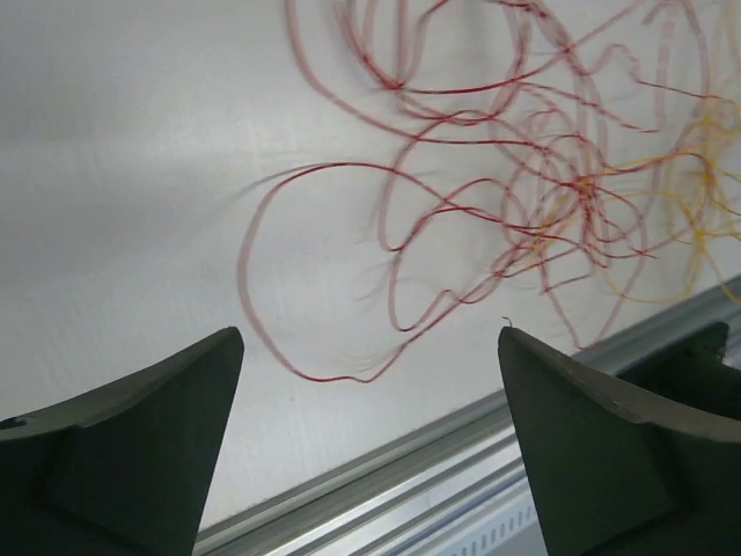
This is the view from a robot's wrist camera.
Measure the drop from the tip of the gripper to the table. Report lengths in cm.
10.1 cm
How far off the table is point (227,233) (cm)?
0.0 cm
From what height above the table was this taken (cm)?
22.2 cm
